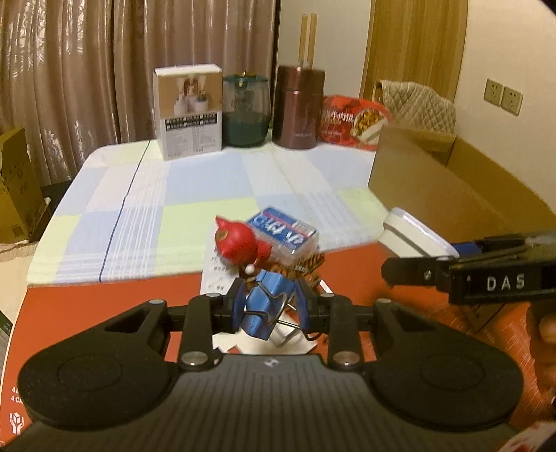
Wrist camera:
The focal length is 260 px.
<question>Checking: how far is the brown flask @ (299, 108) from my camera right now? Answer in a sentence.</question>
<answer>The brown flask @ (299, 108) has a depth from the camera of 0.537 meters.</answer>
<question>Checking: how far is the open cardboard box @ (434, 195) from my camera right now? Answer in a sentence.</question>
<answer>The open cardboard box @ (434, 195) has a depth from the camera of 0.297 meters.</answer>
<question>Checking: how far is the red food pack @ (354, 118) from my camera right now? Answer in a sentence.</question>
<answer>The red food pack @ (354, 118) has a depth from the camera of 0.601 meters.</answer>
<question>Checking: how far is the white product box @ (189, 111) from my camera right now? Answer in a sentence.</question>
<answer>The white product box @ (189, 111) has a depth from the camera of 0.469 meters.</answer>
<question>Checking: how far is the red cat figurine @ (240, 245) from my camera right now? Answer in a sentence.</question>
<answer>The red cat figurine @ (240, 245) has a depth from the camera of 0.258 meters.</answer>
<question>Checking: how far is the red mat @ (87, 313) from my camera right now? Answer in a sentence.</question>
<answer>The red mat @ (87, 313) has a depth from the camera of 0.220 meters.</answer>
